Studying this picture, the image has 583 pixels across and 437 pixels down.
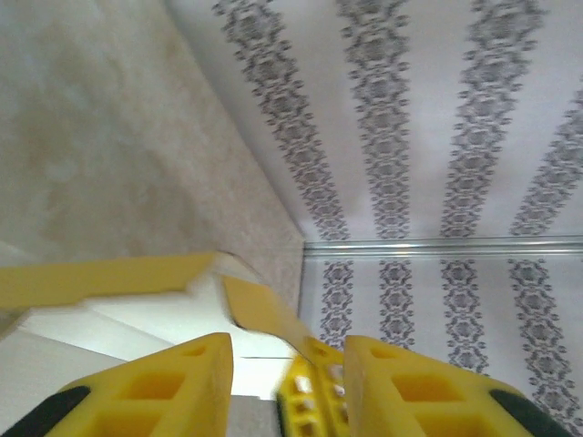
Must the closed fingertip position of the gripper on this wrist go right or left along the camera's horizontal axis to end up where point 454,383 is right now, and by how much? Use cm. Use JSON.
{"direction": "right", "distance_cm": 3.1}

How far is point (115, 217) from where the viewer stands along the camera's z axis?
290 mm

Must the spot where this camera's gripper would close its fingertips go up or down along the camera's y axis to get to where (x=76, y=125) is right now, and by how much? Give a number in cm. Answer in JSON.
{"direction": "up", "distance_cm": 10.4}

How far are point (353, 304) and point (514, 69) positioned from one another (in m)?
0.56

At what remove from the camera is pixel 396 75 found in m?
0.45

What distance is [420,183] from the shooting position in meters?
0.64

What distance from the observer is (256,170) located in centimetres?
58.6

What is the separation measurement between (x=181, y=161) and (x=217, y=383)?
33.7 centimetres

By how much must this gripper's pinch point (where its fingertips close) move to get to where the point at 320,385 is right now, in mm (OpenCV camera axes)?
(18, 57, 105)

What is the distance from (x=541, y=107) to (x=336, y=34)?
29.2cm

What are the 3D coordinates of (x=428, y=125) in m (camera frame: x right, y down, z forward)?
(0.207, -0.139, 0.515)

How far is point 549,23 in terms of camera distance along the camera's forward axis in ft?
1.22

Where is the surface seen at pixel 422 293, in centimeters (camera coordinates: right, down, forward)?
(30.2, 15.9, 78.8)

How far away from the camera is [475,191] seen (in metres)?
0.64

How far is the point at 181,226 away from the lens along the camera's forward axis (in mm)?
379

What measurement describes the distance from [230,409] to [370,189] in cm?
43.5

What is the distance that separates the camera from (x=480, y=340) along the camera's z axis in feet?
2.33

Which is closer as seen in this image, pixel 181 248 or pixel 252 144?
pixel 181 248

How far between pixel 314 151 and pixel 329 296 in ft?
1.29

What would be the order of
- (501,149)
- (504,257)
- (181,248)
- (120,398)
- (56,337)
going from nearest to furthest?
(120,398), (56,337), (181,248), (501,149), (504,257)

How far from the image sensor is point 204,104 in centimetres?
43.4

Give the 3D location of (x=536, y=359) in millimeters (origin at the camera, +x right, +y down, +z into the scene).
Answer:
(473, 260, 669)

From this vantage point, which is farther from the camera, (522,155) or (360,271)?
(360,271)

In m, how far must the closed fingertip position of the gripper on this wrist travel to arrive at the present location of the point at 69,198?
0.23

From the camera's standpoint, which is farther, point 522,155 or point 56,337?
point 522,155

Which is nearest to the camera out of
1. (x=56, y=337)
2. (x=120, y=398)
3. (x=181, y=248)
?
(x=120, y=398)

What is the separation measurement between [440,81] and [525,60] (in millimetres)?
91
